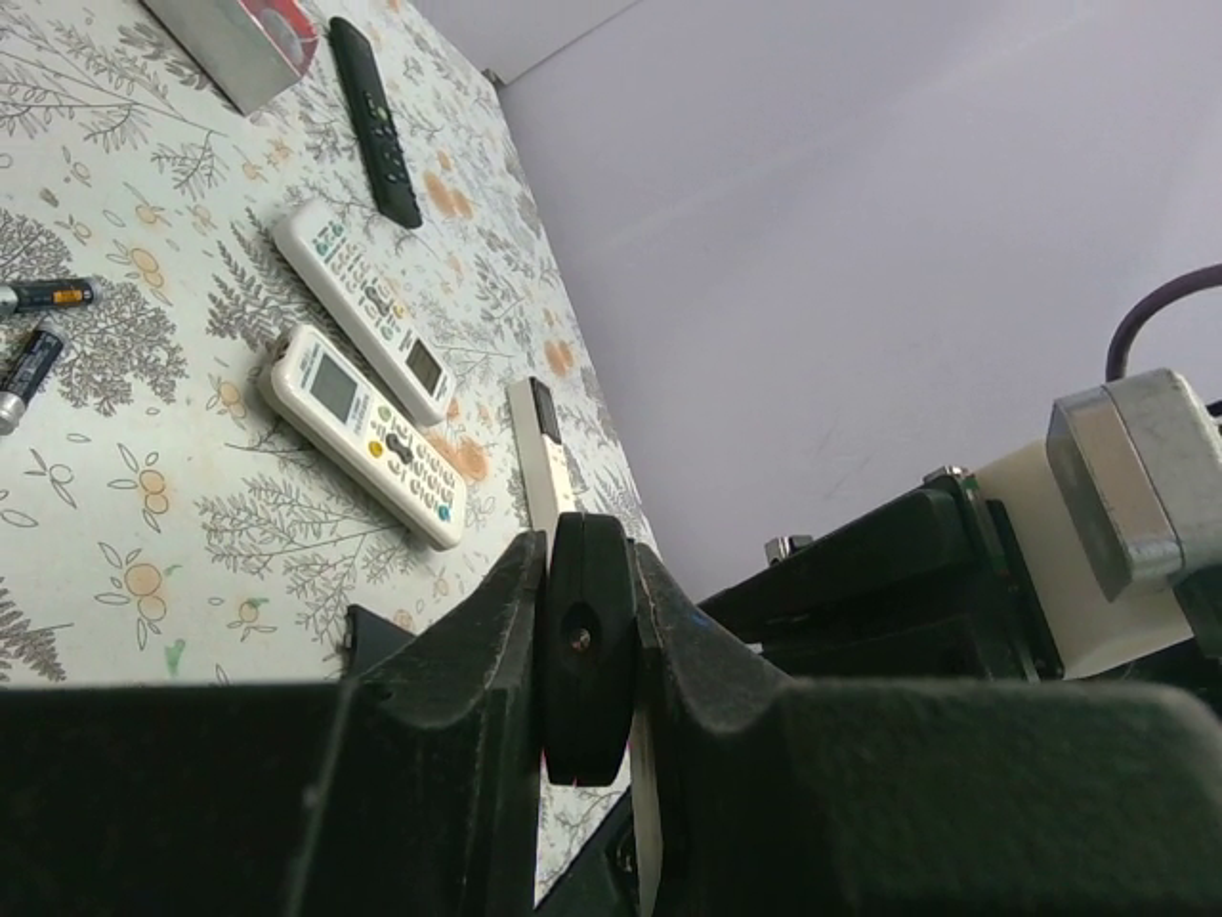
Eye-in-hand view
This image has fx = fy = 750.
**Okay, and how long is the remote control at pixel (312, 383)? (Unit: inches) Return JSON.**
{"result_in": 5.2}

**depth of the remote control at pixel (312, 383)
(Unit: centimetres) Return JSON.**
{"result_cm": 32.8}

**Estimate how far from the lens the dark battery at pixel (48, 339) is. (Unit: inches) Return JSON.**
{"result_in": 9.3}

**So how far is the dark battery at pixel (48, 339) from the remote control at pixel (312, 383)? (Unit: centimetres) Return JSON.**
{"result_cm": 10.5}

